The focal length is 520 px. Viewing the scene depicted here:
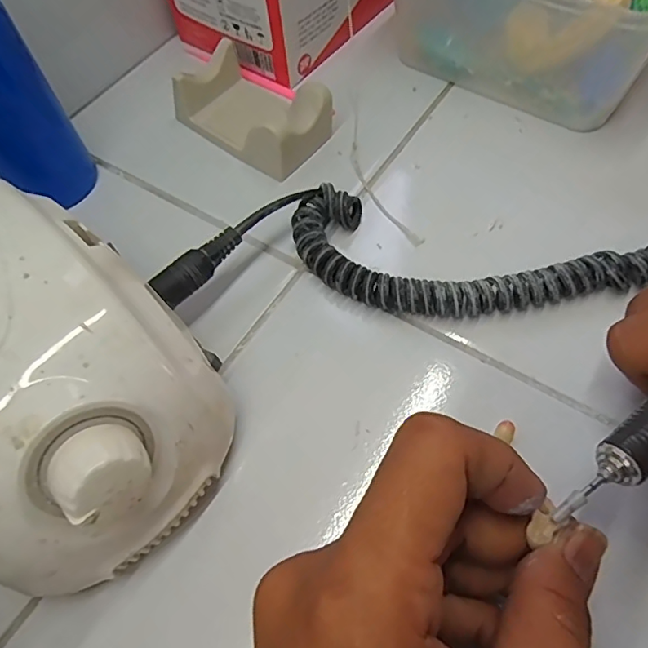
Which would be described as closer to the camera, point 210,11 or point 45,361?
point 45,361

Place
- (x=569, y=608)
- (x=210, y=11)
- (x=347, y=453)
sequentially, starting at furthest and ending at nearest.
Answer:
1. (x=210, y=11)
2. (x=347, y=453)
3. (x=569, y=608)

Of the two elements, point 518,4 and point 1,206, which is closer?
point 1,206

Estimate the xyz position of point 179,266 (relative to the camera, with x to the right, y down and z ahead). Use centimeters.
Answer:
(-6.3, -2.5, 22.8)

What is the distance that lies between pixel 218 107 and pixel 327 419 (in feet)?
0.69

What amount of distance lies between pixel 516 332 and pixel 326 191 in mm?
116

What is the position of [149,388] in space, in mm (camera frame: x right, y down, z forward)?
(-58, 22, 174)

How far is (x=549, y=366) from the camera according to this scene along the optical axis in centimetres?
23.0

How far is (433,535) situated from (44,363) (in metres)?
0.12

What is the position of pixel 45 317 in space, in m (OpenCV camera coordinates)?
(-0.089, -0.002, 0.166)

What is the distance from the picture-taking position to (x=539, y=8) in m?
0.25

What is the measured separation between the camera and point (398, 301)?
237mm

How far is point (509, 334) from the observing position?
238mm

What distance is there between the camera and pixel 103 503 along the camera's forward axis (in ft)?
0.51

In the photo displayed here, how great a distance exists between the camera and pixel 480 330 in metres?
0.24

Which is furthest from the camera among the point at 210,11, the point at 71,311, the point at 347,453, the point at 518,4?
the point at 210,11

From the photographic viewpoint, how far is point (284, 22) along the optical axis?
0.30 metres

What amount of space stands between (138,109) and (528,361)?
0.959ft

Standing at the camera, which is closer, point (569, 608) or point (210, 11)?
point (569, 608)

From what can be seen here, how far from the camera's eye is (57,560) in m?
0.17

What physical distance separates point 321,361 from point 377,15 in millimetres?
223

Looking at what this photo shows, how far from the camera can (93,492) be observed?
0.15 metres
